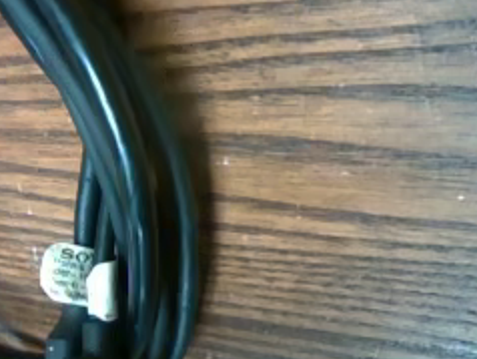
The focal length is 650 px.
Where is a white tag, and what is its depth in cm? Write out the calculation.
Location: (71, 259)
Edges: (60, 302), (70, 245)
Span in pixels = √((70 - 60)² + (302 - 245)²) = 58 px
True span ≈ 1.1 cm
Distance from the camera = focal length · true span / span in pixels = 650 · 1.1 / 58 = 12.3 cm
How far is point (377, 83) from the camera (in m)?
0.096
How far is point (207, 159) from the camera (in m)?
0.114
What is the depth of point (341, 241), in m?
0.107
